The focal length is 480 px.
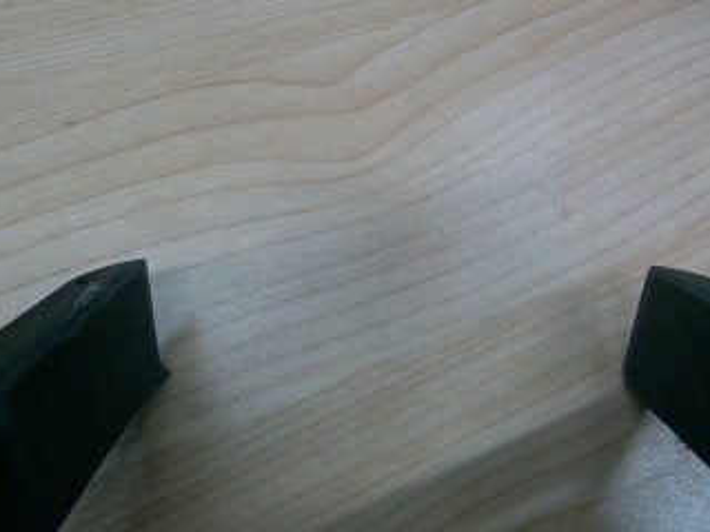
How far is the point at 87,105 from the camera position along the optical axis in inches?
4.76

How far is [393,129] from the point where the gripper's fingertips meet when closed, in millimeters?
41

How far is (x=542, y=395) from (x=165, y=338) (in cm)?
7.6

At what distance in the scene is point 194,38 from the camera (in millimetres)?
131

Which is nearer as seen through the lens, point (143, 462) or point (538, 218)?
point (143, 462)

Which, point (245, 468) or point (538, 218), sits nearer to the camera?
point (245, 468)

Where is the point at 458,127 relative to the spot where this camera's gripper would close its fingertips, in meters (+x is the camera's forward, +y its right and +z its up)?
(0.009, 0.018, 0.041)

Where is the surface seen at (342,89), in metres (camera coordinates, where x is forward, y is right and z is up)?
(0.125, -0.003, 0.046)

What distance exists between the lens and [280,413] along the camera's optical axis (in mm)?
92

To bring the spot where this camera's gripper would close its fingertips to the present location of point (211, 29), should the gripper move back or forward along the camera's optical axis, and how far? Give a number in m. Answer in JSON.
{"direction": "forward", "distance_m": 0.020}

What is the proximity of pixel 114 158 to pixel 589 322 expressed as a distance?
115 millimetres

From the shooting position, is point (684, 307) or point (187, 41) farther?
point (187, 41)

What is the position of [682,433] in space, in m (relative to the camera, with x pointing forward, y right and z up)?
(0.077, 0.052, -0.027)

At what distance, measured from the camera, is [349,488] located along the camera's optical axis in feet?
0.286

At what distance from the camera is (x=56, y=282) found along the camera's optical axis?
0.332 feet

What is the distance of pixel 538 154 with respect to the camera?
11.9 cm

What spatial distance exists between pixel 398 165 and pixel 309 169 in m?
0.021

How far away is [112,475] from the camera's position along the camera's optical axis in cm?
8.6

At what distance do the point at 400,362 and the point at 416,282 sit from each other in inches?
0.70

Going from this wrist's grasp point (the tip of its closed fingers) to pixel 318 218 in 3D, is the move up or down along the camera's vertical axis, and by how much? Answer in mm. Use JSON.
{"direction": "up", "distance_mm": 17}

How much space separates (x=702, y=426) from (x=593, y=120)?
0.080 meters

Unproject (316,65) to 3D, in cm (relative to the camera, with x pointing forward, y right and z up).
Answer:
(12.9, -1.0, 5.4)

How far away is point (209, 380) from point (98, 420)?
28mm

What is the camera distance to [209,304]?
100 mm

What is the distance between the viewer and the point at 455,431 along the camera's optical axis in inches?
3.60
